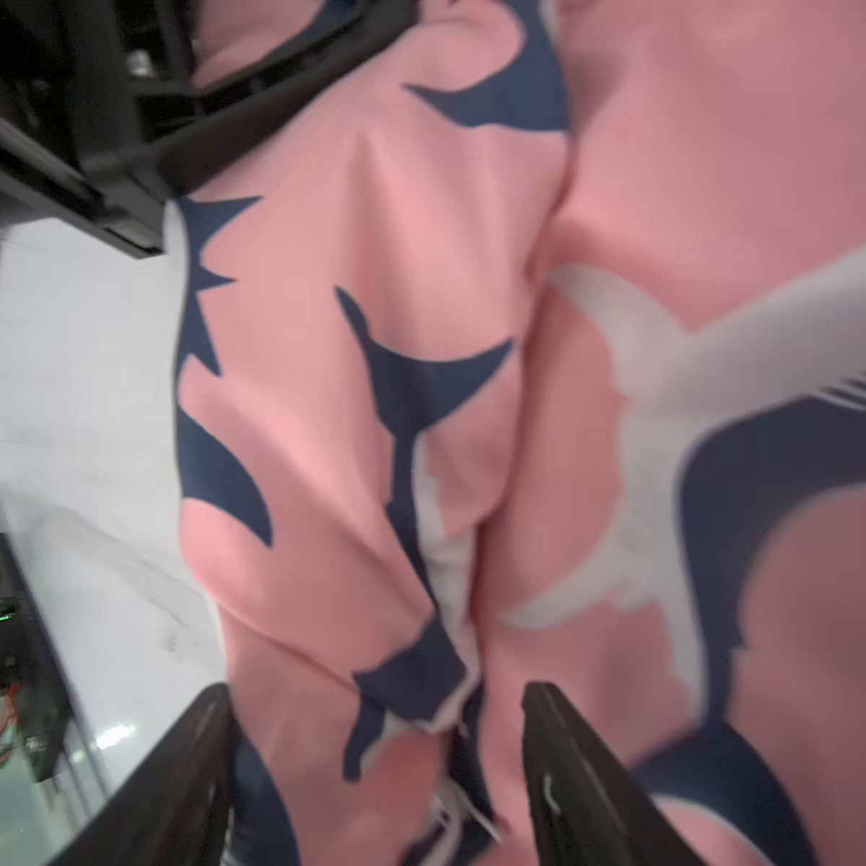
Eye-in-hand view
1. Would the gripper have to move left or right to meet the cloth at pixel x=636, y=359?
Right, judging by the image.
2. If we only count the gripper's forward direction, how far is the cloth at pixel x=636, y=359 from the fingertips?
4.8 cm along the approach axis.
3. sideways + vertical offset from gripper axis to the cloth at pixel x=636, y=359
Go 5.9 cm right and 5.1 cm up.
